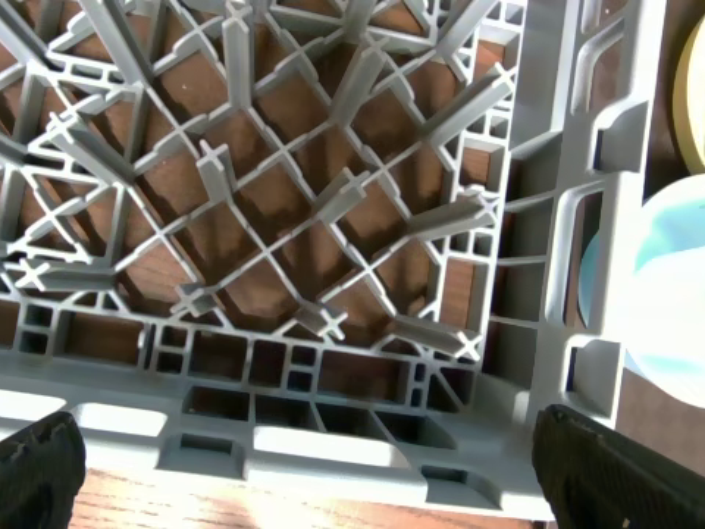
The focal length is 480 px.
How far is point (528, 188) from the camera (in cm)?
25.9
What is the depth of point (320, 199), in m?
0.24
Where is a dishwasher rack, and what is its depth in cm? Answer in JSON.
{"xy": [269, 221], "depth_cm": 26.3}
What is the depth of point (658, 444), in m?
0.28
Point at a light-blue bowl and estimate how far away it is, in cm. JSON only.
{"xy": [696, 279], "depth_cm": 22.3}
